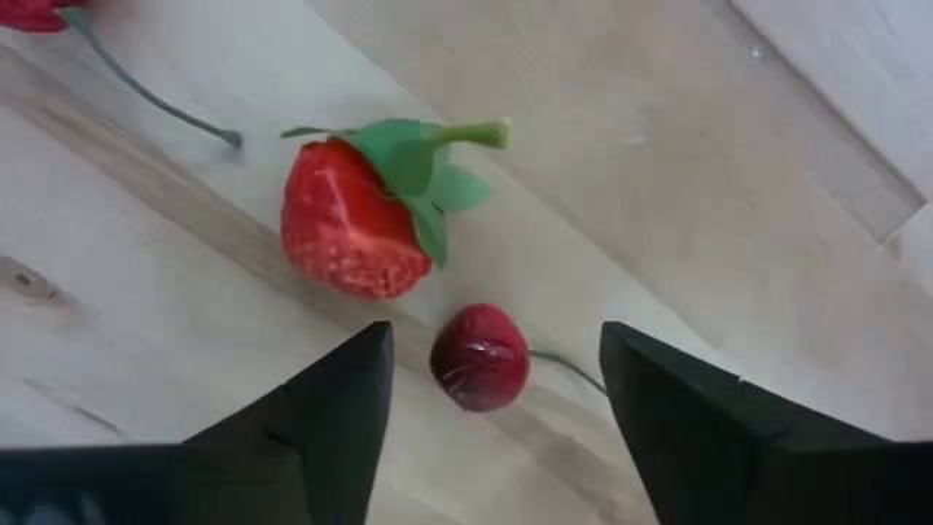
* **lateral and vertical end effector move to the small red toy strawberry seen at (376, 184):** 2.6 centimeters to the left, 3.9 centimeters up.
